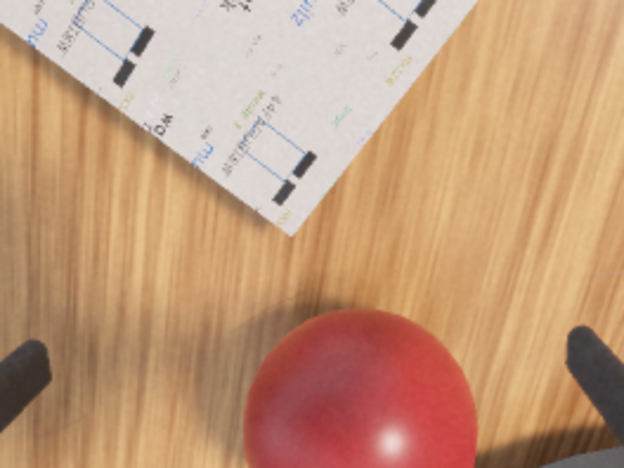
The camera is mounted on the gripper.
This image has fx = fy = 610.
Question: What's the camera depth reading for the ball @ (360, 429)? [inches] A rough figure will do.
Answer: Maybe 6 in.

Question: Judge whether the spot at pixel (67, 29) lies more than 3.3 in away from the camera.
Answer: Yes.

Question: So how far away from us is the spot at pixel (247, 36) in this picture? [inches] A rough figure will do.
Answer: The depth is 6 in.

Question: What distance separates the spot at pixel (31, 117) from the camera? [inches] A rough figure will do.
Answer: About 8 in from the camera.

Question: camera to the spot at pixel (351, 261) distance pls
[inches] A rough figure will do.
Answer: About 8 in from the camera.

